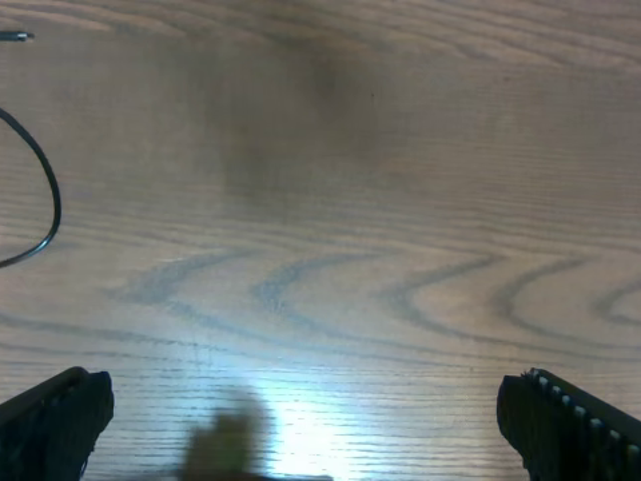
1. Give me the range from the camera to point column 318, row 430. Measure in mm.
357 millimetres.
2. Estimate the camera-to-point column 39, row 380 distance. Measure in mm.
333 millimetres.
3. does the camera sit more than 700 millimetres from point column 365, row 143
No.
